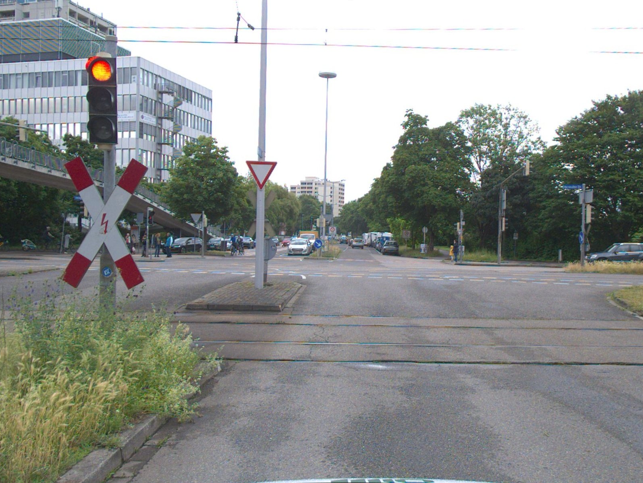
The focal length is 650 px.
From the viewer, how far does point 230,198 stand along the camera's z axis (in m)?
51.9

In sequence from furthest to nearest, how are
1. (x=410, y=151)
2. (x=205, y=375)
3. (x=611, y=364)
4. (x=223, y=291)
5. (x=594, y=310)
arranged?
(x=410, y=151) > (x=223, y=291) > (x=594, y=310) > (x=611, y=364) > (x=205, y=375)

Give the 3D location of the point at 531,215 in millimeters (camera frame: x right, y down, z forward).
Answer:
(19641, -2347, 59837)

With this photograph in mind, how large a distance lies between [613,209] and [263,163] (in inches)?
1757

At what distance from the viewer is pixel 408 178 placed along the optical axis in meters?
64.6

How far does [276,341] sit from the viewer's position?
9756mm

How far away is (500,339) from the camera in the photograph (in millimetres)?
10314

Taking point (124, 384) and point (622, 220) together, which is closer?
point (124, 384)

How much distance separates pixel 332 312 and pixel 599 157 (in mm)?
44720

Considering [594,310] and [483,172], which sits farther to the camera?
[483,172]

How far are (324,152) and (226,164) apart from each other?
313 inches

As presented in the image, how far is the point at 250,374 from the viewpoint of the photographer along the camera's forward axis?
23.8ft

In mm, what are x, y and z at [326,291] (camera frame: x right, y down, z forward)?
(150, 1268, 17339)

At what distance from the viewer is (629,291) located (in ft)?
56.6

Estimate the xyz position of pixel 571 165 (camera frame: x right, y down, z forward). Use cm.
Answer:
(2041, -593, 5216)

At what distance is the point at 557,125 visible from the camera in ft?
191

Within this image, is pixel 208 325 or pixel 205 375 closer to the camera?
pixel 205 375

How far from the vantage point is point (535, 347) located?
9.49 metres

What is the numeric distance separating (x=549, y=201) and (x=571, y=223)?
261 centimetres

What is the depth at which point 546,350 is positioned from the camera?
30.3ft

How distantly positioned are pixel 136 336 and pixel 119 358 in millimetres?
643

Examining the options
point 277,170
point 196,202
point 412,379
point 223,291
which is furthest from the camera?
point 196,202

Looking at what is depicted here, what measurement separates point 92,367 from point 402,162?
62799 millimetres
